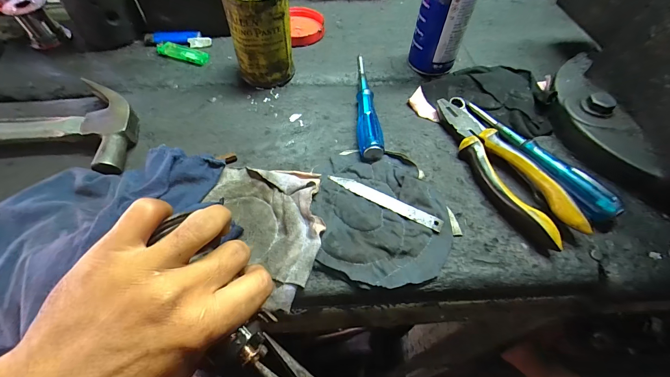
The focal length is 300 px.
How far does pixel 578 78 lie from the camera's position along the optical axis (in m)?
0.38

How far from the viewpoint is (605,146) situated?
0.32 metres

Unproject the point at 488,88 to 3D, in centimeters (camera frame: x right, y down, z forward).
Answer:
(19.6, -12.8, 39.0)

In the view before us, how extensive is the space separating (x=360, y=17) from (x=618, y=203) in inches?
17.69

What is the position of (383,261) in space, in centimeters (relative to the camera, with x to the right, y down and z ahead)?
(4.2, 6.4, 26.8)

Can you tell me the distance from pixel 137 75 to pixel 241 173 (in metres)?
0.24

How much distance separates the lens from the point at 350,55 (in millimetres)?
456

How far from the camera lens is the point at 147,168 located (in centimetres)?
31.4

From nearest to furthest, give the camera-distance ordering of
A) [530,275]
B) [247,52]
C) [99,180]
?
[530,275], [99,180], [247,52]

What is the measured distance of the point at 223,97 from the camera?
1.318 feet

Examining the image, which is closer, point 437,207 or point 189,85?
point 437,207

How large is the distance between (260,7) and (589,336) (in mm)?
1153

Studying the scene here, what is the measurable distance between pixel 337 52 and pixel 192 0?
21.9cm

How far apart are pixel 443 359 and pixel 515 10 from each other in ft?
2.17

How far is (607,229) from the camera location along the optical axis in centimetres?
29.0

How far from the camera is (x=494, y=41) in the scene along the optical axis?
498mm

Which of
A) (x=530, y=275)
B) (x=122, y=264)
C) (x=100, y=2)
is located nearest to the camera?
(x=122, y=264)

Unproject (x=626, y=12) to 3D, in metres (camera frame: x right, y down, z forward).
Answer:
(0.313, -0.189, 0.331)

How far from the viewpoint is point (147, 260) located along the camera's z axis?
16.0 centimetres

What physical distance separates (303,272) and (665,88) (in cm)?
38.5

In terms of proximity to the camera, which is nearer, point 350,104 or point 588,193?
point 588,193

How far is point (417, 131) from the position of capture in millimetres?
371

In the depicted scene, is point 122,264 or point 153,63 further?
point 153,63
